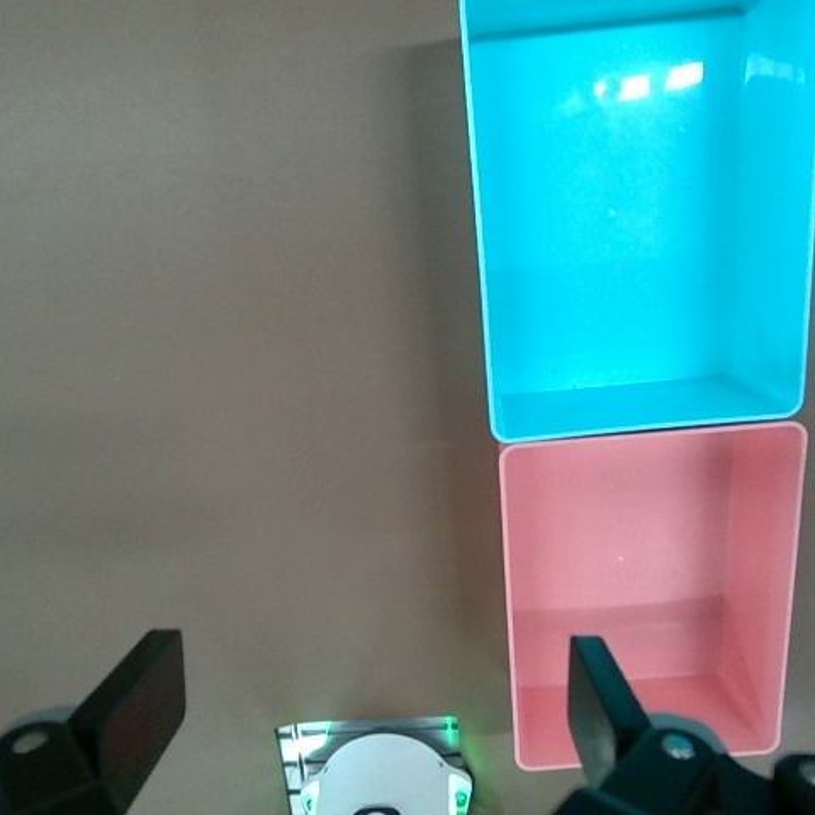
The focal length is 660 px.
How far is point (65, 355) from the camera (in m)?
0.594
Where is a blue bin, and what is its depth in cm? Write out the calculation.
Pixel: (646, 131)
Opposite edges: (477, 220), (814, 220)
Span in pixels = 814 - 477 = 337 px
True span ≈ 25.4 cm
Depth = focal length · true span / span in pixels = 660 · 25.4 / 337 = 49.7 cm
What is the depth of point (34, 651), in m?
0.681
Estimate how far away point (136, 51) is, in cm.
52.5
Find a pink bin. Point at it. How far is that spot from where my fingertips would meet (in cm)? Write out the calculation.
Where the fingertips would meet: pixel (381, 649), depth ≈ 16.4 cm
Pink bin: pixel (652, 542), depth ≈ 64.8 cm
Forward = object depth - fingertip depth = 64.8 - 16.4 = 48.4 cm
Right of the fingertips ≈ 23.6 cm
Down from the fingertips ≈ 7.1 cm
Distance = √(forward² + right² + down²) = √(48.4² + 23.6² + 7.1²) = 54.3 cm
